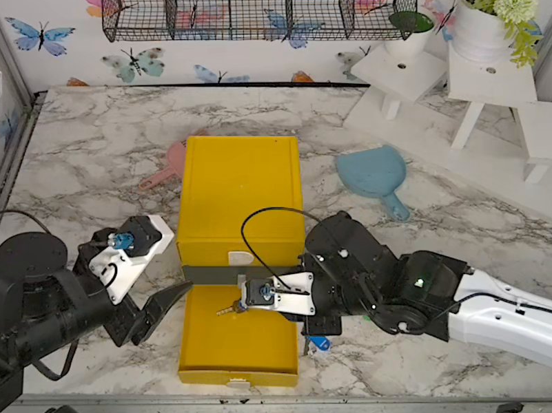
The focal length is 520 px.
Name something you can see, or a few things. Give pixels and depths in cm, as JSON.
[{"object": "white pot with flowers", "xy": [495, 18], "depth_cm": 86.7}, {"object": "small white pot green plant", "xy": [412, 29], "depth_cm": 102.8}]
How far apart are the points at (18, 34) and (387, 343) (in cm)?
96.8
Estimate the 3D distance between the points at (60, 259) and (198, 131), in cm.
73.9
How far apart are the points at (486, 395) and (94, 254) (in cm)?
66.8
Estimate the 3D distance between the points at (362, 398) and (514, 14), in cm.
66.4
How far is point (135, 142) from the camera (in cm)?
115.4
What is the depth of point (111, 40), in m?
0.962
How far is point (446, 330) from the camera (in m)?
0.525
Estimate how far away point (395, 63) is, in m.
1.072
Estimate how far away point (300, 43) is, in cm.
120.7
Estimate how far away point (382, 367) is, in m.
0.850
